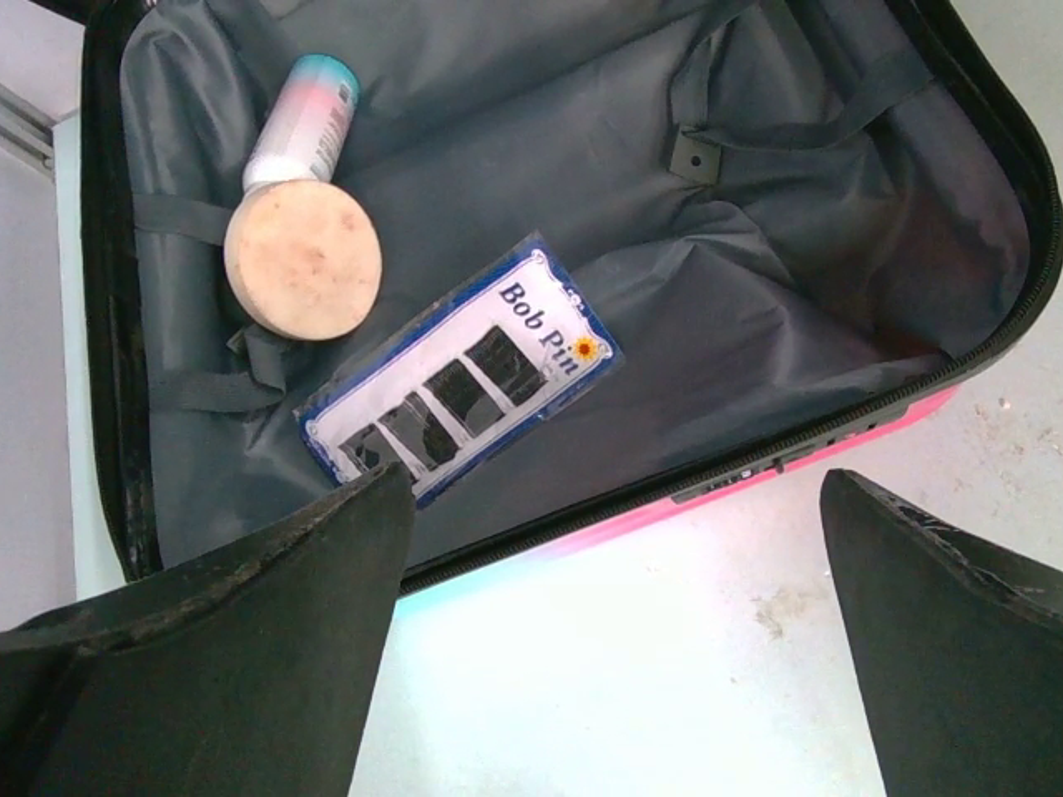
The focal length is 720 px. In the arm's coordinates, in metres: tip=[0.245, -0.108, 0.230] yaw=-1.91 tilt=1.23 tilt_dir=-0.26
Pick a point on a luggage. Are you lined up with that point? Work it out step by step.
Luggage: at (844, 283)
Spot straight below the gripper: (713, 581)
Error right in the image ≈ 0.076 m
Error up in the image ≈ 0.146 m
Image right, in the arm's axes = (cos(yaw), sin(yaw)) = (cos(-1.91), sin(-1.91)) = (-0.333, -0.943)
Image up, in the arm's axes = (-sin(yaw), cos(yaw)) = (0.943, -0.333)
Move = error right × image right + error up × image up = 0.076 × (-0.333, -0.943) + 0.146 × (0.943, -0.333) = (0.112, -0.120) m
Target = tip + move = (0.245, -0.108) + (0.112, -0.120) = (0.357, -0.228) m
Length of the move = √(0.112² + (-0.120)²) = 0.164 m
Lined up (within 0.02 m)? 0.164 ≥ 0.02, so no
